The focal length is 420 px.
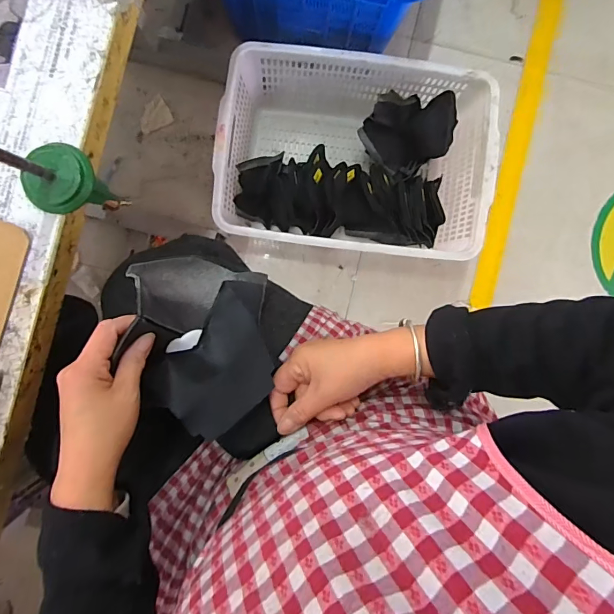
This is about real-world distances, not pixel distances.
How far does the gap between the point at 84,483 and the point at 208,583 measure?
13.4 cm

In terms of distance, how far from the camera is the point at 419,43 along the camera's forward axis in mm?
1103

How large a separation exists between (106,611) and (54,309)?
0.25 meters

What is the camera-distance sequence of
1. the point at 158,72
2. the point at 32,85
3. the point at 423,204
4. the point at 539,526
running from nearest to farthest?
the point at 539,526 < the point at 32,85 < the point at 423,204 < the point at 158,72

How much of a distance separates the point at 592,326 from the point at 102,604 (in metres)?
0.43

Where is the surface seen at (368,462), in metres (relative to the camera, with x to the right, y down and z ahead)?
(0.038, 0.095, 0.272)

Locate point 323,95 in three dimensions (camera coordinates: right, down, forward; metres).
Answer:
(0.042, -0.542, 1.031)

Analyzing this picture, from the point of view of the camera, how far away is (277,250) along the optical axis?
1115 millimetres

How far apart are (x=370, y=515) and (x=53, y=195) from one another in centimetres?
35.3

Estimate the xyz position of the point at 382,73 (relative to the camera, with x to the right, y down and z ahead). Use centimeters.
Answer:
(17.2, -53.6, 92.5)

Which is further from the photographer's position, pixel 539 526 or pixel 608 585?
pixel 539 526

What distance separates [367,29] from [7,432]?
0.97 meters

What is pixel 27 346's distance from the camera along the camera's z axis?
37.8 centimetres

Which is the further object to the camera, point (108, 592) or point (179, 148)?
point (179, 148)

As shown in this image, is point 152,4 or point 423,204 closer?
point 423,204

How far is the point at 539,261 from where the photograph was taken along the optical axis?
45.98 inches

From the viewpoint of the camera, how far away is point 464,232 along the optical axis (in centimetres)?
93.3

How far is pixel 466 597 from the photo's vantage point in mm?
187

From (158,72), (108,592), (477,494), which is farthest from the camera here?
(158,72)

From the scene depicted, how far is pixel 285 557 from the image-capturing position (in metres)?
0.24

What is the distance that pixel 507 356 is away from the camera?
0.36 meters

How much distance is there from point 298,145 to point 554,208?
2.363 ft

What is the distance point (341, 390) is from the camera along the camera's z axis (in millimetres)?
412
